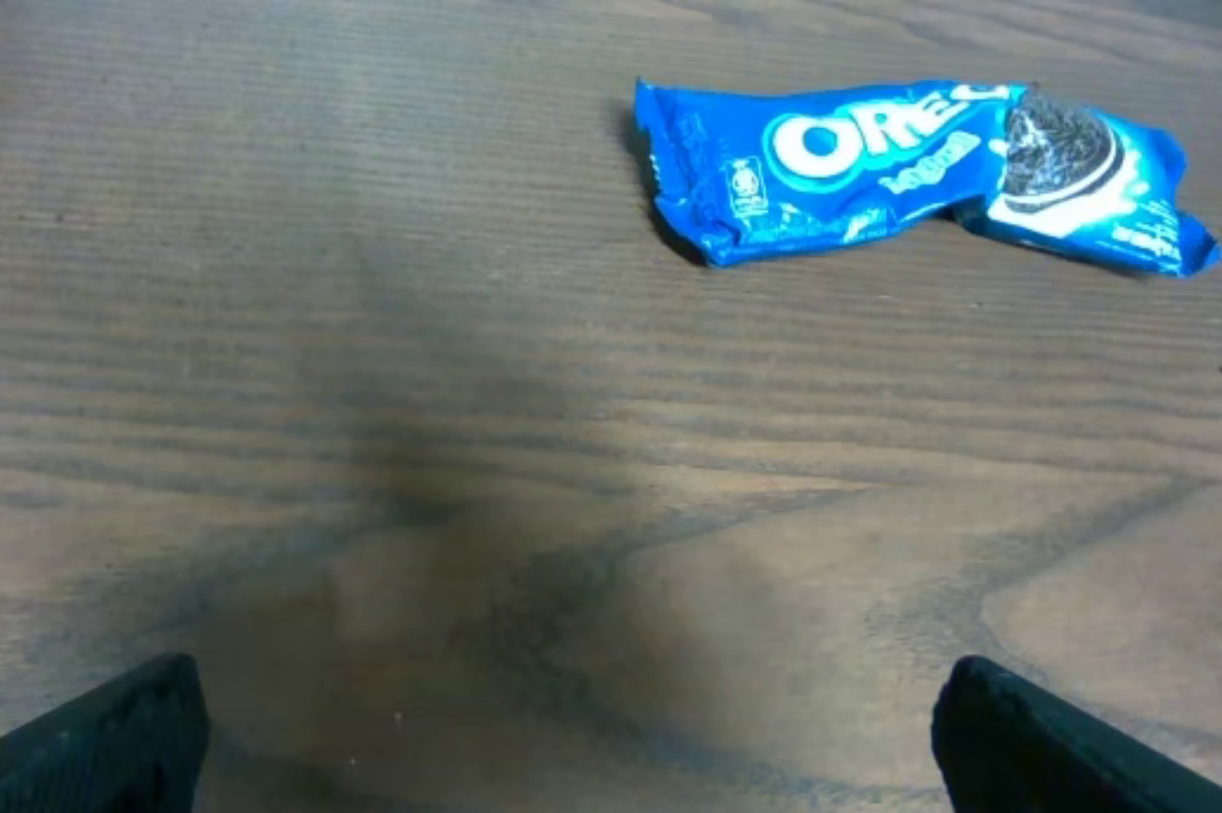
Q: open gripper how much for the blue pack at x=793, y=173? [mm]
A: 47 mm
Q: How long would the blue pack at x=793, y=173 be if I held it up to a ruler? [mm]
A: 106 mm
